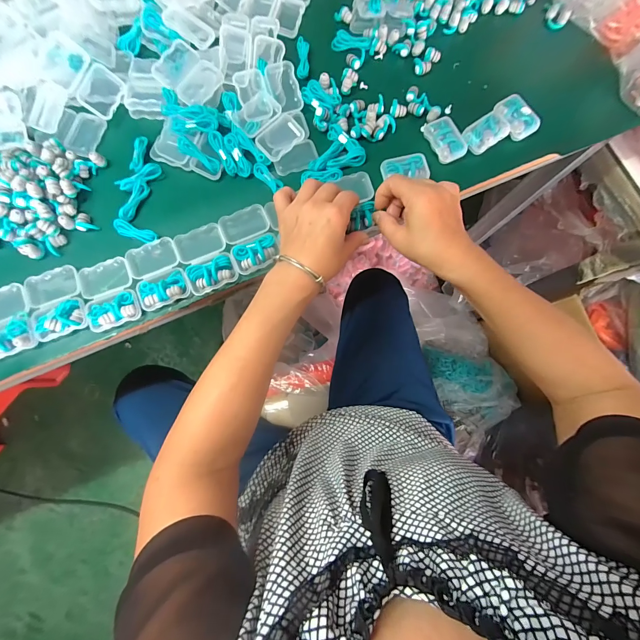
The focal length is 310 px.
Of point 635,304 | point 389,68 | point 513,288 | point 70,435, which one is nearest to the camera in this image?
point 513,288

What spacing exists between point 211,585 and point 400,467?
197 millimetres

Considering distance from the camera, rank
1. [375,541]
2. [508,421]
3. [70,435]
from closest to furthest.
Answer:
1. [375,541]
2. [508,421]
3. [70,435]

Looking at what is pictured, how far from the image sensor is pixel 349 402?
1.688 ft

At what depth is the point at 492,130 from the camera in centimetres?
39.1

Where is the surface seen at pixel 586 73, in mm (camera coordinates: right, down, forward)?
(377, -348, 439)

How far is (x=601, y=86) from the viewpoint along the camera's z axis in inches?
17.18

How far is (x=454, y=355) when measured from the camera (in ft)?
3.312

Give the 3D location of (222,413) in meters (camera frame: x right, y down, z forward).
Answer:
(-0.084, 0.080, 0.268)

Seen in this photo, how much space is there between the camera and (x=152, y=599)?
187 millimetres

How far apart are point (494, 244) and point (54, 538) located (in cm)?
168.2

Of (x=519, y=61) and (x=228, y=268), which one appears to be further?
(x=519, y=61)

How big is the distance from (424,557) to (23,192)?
514 mm

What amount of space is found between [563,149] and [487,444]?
2.640ft

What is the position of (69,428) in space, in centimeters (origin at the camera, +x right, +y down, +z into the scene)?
(-83.2, 36.1, 103.3)

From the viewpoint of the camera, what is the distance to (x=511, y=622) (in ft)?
0.543

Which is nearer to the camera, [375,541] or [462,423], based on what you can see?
[375,541]

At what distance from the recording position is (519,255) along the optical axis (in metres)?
0.840

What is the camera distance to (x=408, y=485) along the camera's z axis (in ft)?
0.945

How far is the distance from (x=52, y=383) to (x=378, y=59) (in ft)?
4.197

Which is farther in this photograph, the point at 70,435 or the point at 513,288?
the point at 70,435

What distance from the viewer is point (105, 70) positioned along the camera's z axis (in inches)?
14.86

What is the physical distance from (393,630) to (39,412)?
129.9 cm
